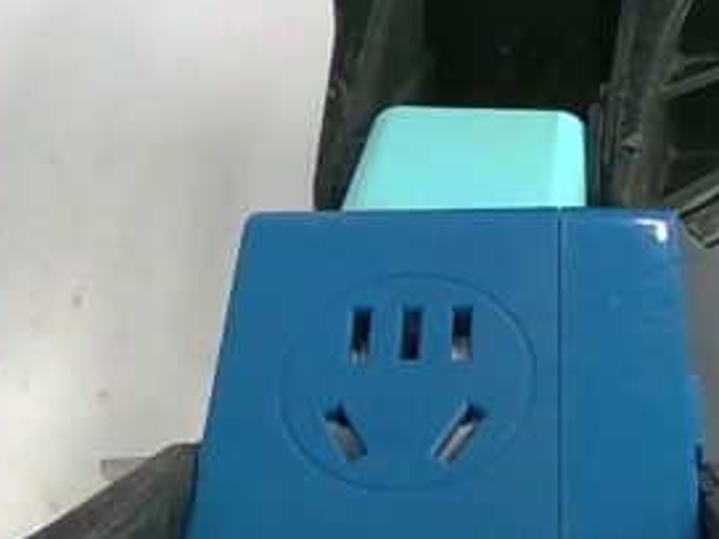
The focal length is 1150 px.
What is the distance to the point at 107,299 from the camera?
50.2 cm

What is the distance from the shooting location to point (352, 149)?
217 millimetres

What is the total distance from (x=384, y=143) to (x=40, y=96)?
0.379 meters

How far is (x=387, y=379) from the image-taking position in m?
0.136

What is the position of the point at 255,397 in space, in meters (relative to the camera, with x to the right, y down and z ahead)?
(-0.012, 0.015, 0.138)

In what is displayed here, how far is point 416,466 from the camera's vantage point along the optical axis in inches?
5.08

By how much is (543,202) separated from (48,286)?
341mm

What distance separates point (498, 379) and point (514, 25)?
0.150 m

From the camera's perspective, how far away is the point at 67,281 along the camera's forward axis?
495mm

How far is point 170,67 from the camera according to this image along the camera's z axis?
0.614 m

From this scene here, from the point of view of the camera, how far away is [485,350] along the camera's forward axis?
0.448ft

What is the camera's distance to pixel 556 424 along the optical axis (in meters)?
0.130

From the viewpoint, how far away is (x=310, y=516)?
0.128m

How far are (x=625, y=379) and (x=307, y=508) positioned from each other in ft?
0.130

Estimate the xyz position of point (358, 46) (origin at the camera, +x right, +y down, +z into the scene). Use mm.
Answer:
(1, -43, 225)

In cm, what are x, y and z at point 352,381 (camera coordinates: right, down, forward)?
(0.0, 1.3, 13.6)
